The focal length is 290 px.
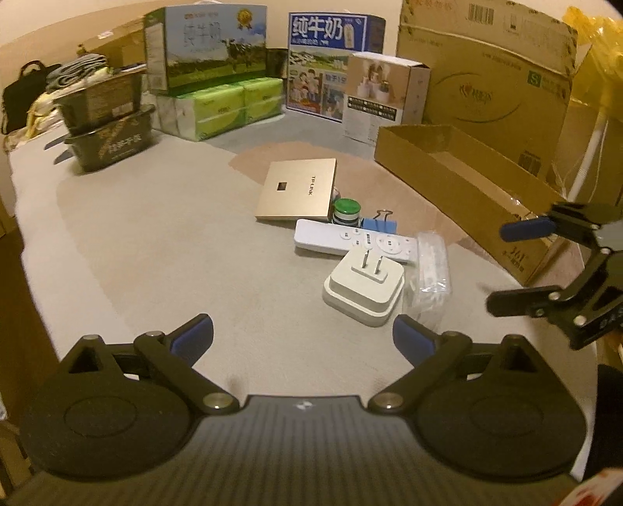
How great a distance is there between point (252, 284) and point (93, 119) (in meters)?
0.452

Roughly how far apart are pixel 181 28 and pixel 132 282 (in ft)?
1.620

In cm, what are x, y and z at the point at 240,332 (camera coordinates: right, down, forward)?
(-5.3, 7.2, 23.0)

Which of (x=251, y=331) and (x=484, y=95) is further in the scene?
(x=484, y=95)

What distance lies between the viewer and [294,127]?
1.983 ft

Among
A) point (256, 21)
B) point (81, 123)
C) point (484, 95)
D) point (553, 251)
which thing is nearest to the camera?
point (553, 251)

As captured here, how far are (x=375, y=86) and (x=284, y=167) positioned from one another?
11.19 inches

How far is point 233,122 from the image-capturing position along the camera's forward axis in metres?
0.577

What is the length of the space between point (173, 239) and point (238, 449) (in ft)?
1.003

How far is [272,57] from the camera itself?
26.12 inches

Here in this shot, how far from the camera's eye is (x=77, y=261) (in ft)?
0.897

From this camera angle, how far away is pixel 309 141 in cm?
55.0

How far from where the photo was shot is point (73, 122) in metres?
0.372

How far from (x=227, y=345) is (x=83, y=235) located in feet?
0.882

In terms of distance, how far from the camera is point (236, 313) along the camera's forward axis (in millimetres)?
244

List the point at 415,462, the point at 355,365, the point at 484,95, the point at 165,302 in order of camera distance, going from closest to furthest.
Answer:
the point at 415,462 → the point at 355,365 → the point at 165,302 → the point at 484,95

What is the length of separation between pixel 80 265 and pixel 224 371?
0.749 feet

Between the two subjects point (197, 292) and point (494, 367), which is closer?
point (494, 367)

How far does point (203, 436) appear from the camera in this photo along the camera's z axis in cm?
4.7

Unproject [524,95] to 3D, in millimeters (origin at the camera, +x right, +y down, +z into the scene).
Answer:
(441, -302, 395)

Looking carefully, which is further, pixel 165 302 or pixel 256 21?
pixel 256 21

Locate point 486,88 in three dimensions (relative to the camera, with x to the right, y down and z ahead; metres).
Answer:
(0.375, -0.324, 0.441)

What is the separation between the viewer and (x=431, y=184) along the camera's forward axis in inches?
15.27
